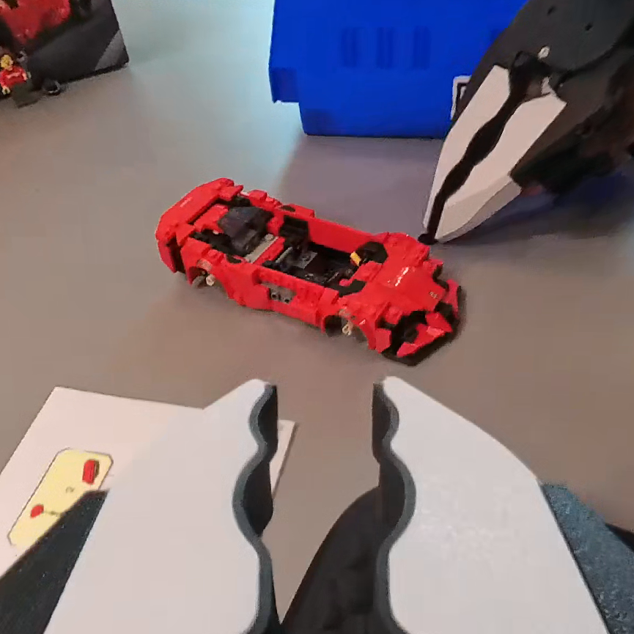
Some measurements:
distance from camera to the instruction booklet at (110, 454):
10.6 inches
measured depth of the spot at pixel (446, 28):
15.9 inches
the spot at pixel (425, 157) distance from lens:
17.5 inches
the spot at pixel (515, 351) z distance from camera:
11.8 inches
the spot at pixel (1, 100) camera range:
22.4 inches
